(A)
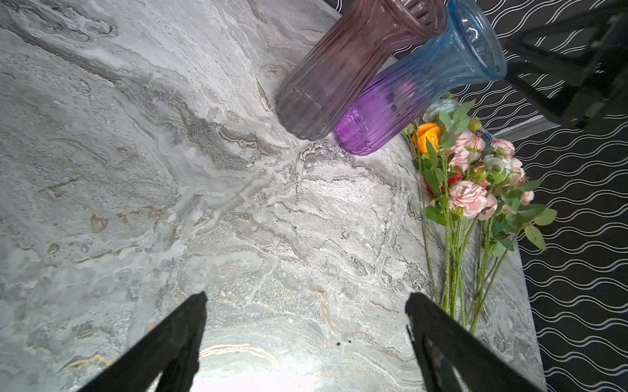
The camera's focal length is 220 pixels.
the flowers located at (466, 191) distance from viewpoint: 431 mm.
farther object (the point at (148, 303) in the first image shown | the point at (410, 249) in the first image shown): The point at (410, 249) in the first image shown.
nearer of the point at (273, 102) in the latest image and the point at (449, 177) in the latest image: The point at (273, 102) in the latest image.
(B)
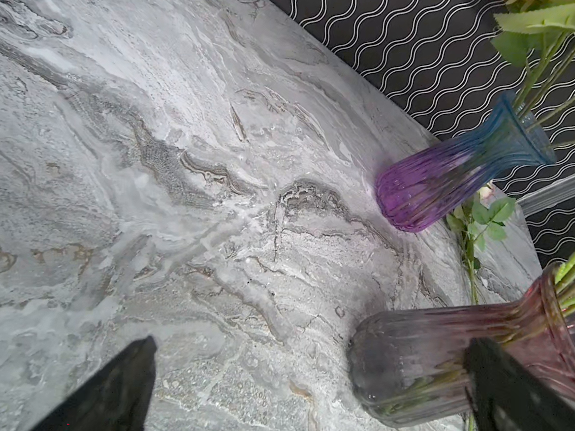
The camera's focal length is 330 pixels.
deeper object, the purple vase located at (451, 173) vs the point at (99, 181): The purple vase located at (451, 173).
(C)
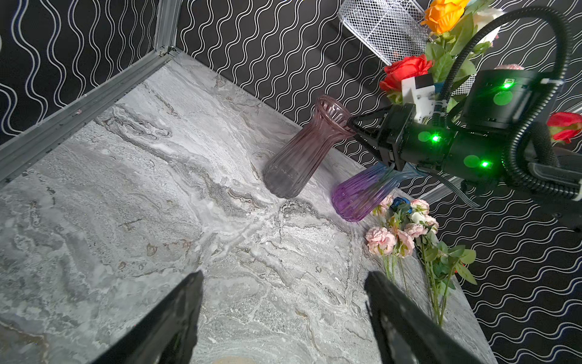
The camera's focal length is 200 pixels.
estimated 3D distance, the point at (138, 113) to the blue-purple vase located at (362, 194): 528 mm.
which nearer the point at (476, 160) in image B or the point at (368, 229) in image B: The point at (476, 160) in image B.
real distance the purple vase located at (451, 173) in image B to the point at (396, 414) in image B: 276 mm.
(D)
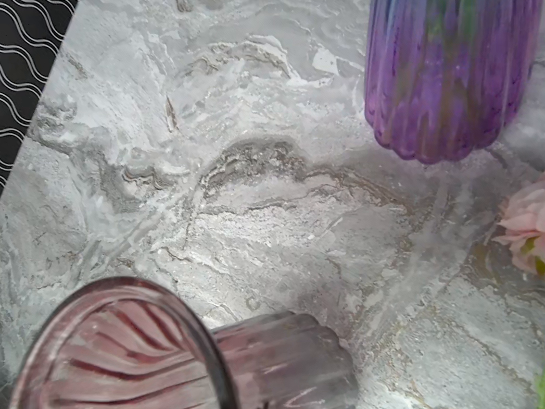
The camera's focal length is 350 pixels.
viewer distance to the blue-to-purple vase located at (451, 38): 218 mm.
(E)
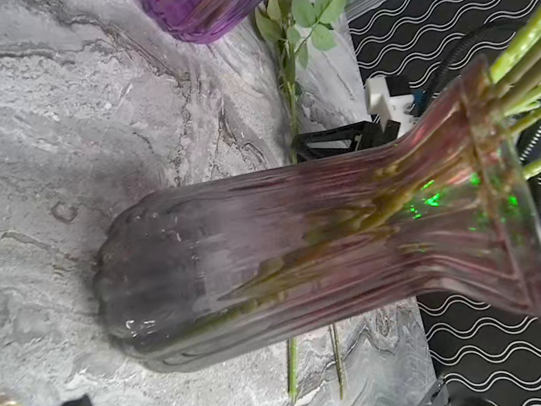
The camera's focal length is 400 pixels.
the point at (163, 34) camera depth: 329 mm.
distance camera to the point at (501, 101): 128 mm.
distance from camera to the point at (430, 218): 135 mm.
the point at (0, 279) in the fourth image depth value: 457 mm.
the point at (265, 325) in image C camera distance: 303 mm.
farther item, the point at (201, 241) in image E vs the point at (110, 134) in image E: The point at (110, 134) in image E.
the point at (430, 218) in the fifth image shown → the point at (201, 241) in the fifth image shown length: 103 mm.
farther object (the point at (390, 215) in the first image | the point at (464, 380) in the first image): The point at (390, 215) in the first image.
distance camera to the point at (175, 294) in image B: 298 mm.
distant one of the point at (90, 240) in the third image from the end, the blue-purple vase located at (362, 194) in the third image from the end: The blue-purple vase located at (362, 194) in the third image from the end.
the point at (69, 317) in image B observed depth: 254 mm.
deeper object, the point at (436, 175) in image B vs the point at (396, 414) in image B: The point at (436, 175) in image B.
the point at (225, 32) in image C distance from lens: 599 mm.
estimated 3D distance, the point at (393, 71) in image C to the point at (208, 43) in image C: 541 mm.
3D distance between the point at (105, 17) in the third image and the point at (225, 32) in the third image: 302 mm.
